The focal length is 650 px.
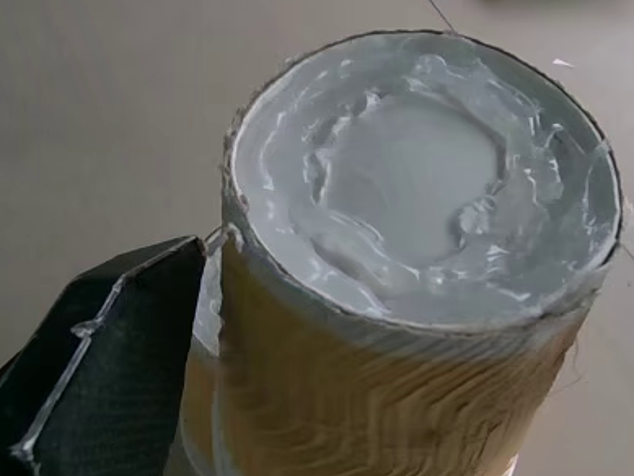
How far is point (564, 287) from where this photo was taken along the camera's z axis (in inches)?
2.90

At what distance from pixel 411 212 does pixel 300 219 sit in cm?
1.3

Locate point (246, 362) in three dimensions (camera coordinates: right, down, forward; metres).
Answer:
(-0.010, 0.017, 0.092)

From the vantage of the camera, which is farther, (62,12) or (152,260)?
(62,12)

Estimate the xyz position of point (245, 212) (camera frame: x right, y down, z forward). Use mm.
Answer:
(-9, -3, 79)

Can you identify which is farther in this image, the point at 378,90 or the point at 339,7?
the point at 339,7

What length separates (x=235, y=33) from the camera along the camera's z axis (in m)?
0.347

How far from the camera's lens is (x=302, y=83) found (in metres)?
0.090

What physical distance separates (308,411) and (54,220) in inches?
8.51

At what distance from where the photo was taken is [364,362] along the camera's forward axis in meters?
0.077

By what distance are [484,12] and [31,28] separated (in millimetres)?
255

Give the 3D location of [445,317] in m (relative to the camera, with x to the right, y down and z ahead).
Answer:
(0.014, 0.008, 0.069)

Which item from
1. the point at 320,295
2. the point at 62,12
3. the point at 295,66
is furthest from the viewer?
the point at 62,12

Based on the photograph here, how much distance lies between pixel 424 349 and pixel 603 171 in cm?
3.9

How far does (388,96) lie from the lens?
0.292 ft

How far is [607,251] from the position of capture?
0.079 metres

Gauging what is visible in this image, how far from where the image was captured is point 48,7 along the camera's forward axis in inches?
13.81

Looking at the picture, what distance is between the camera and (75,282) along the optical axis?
0.078 meters

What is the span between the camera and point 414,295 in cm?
7.0

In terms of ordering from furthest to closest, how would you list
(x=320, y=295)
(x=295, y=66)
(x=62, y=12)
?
(x=62, y=12) > (x=295, y=66) > (x=320, y=295)

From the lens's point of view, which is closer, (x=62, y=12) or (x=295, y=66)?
(x=295, y=66)

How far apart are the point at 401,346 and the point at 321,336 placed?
0.010m
